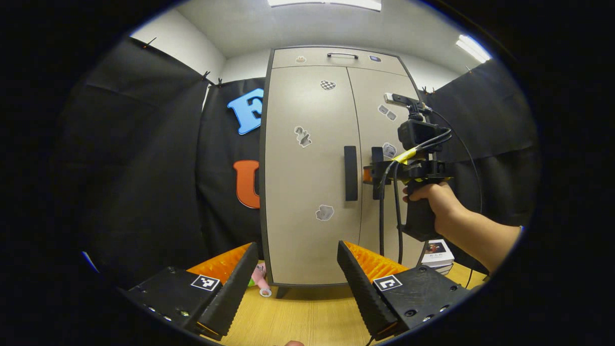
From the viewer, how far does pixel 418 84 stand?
41.79 inches

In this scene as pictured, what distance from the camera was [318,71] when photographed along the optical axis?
42.1 cm

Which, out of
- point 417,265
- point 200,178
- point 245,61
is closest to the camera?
point 417,265

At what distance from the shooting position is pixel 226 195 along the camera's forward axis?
80.7 cm

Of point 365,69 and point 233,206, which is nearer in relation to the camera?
point 365,69

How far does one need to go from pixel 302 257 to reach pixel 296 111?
0.455 m

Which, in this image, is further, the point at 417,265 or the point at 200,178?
the point at 200,178

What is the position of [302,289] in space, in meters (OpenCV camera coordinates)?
(-0.012, 0.479, 0.440)

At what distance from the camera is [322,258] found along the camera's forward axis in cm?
38.7

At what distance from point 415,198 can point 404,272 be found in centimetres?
17.7

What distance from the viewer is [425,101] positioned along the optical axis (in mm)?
914

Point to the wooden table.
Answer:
(303, 318)

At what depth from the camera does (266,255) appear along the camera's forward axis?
1.283 feet

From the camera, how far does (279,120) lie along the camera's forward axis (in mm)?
404

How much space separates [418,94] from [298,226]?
0.616 m

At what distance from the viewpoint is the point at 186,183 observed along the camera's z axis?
66.1cm

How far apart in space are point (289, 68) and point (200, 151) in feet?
2.351

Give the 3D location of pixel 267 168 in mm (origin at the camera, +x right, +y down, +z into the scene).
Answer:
(-100, -12, 396)

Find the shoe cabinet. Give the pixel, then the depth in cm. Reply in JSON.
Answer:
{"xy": [309, 182], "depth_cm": 39.7}
